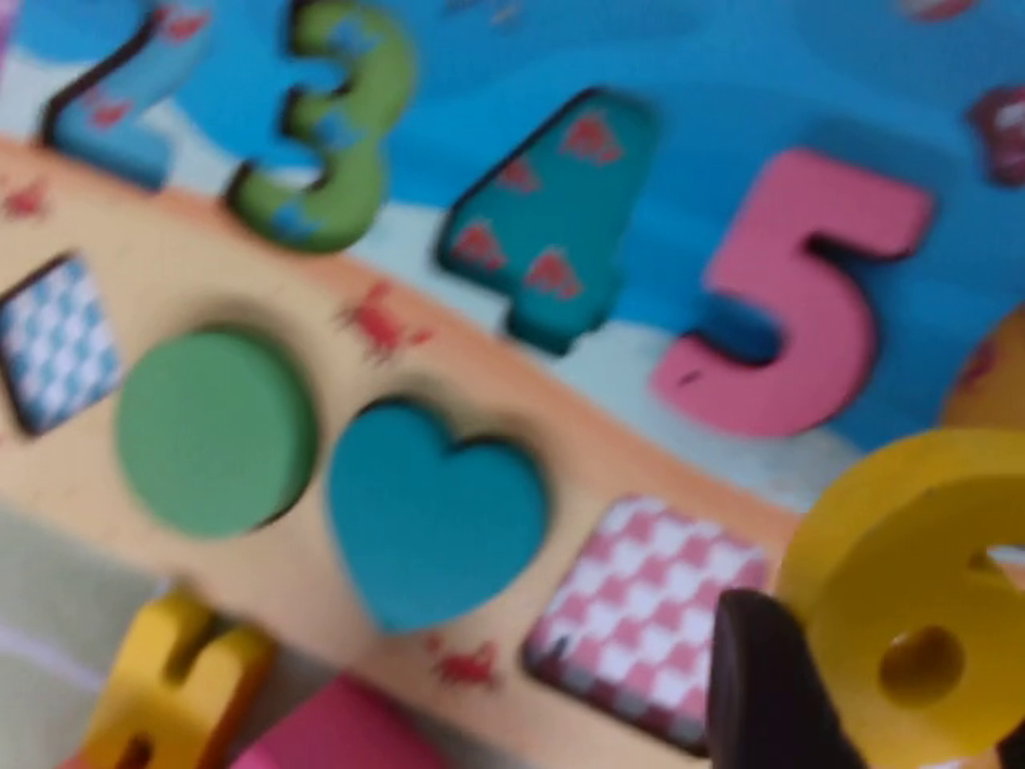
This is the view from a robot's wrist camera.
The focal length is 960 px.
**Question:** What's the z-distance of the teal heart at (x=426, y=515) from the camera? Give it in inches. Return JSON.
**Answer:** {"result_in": 6}

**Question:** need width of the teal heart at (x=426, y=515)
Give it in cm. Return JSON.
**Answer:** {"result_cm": 3}

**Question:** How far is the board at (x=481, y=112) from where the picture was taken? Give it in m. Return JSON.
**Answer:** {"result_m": 0.14}

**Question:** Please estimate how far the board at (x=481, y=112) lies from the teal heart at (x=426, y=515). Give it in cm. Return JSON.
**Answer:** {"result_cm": 6}

